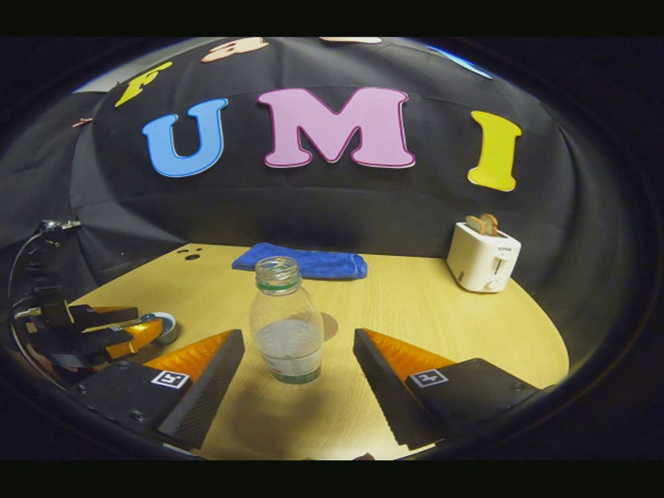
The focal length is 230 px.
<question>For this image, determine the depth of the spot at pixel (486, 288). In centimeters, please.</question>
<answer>Around 46 centimeters</answer>
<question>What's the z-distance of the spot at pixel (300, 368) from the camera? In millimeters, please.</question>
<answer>Around 185 millimeters</answer>
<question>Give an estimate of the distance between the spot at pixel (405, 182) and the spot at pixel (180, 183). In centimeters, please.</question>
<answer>Around 69 centimeters</answer>
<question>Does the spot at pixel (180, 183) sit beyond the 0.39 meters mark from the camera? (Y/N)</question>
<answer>Y</answer>
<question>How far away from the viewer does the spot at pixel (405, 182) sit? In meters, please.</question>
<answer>Around 0.55 meters</answer>
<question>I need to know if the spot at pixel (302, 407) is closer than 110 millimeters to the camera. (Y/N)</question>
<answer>N</answer>
